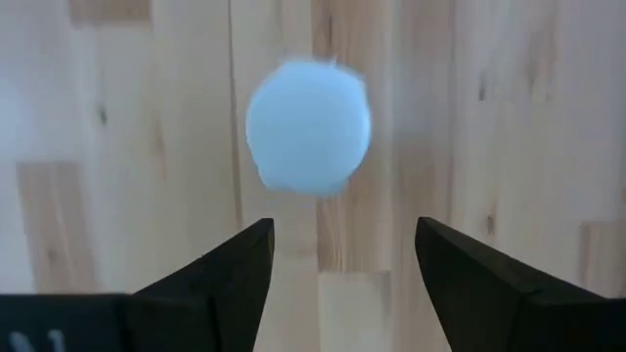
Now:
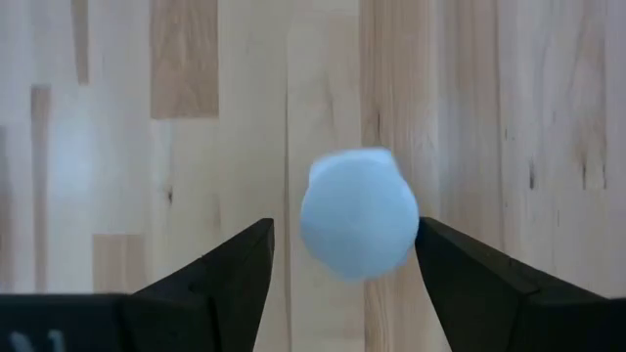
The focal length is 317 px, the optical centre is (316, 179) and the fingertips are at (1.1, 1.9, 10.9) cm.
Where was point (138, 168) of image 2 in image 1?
[61, 85]
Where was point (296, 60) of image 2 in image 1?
out of view
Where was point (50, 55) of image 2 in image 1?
out of view
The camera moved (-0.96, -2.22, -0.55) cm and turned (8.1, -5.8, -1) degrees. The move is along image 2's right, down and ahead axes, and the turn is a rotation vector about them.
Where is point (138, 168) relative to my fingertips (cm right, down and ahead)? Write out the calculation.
Same point in image 1: (61, 85)
Lens distortion: small
Without the rotation = (61, 85) rotated by (-8.1, 5.8, 1) degrees = (118, 133)
Disparity in y = 133 − 168 = -35 px
Pixels from centre = 133 − 179 = -46 px
Depth = (focal length × move down − pixels from centre × move ahead) / disparity = (317 × (-2.22) − (-46) × (-0.55)) / (-35) = (-703.74 − 25.3) / (-35) = -729.04 / (-35) = 20.8 cm
Right of the camera = (x − centre x) × depth / focal length = (138 − 316) × 20.8 / 317 = -11.7 cm
Down from the camera = (y − centre y) × depth / focal length = (168 − 179) × 20.8 / 317 = -0.7 cm
Offset = (right, down, depth) − fingertips = (-11.7, -0.7, 20.8) − (1.1, 1.9, 10.9) = (-12.8, -2.6, 9.9) cm
Between the fingers? no
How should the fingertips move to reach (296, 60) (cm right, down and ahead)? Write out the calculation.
Same point in image 1: out of view, so can't triangulate
Depth by eye ≈ 18.9 cm
Right of the camera = (x − centre x) × depth / focal length = (296 − 316) × 18.9 / 317 = -1.2 cm
Down from the camera = (y − centre y) × depth / focal length = (60 − 179) × 18.9 / 317 = -7.1 cm
Offset = (right, down, depth) − fingertips = (-1.2, -7.1, 18.9) − (1.1, 1.9, 10.9) = (-2.3, -9.0, 8.0) cm
Between the fingers? no
